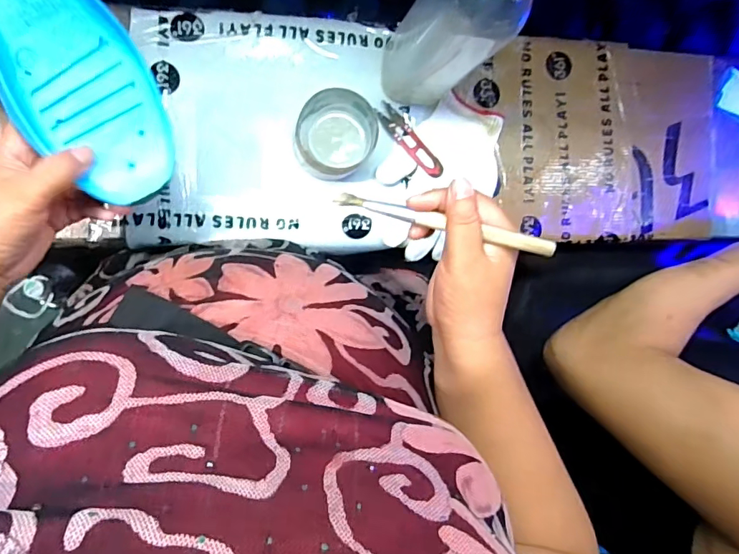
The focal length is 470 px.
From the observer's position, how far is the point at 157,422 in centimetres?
19.9

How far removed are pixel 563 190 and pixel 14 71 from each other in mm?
560

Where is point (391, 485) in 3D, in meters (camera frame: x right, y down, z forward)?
(0.010, 0.098, 0.221)

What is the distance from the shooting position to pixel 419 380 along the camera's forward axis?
378mm

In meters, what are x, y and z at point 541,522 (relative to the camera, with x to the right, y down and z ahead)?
(0.123, 0.177, 0.348)

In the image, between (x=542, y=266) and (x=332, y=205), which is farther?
(x=542, y=266)

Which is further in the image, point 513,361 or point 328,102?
point 328,102

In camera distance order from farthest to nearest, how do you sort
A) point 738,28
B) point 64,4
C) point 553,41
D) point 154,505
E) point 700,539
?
point 738,28 > point 553,41 > point 700,539 > point 64,4 > point 154,505

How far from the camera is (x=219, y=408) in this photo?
0.711 feet

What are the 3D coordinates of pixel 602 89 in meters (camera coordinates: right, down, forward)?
(0.289, -0.234, 0.606)

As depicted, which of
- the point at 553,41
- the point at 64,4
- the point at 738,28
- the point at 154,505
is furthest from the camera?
the point at 738,28

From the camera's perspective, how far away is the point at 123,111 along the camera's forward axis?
33.3cm

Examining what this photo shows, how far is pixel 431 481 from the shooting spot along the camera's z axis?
9.27 inches

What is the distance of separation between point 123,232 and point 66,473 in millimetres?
348

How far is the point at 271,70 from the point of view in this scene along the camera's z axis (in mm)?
501

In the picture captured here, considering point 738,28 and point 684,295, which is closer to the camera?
point 684,295

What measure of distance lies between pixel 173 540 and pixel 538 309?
68.7 centimetres

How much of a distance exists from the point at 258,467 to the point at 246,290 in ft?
0.528

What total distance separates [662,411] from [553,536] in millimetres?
164

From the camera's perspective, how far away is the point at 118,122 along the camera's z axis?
13.08 inches

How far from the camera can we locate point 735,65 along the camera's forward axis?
2.142 ft

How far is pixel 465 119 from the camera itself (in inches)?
21.48

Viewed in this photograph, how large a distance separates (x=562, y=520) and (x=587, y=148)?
437 mm
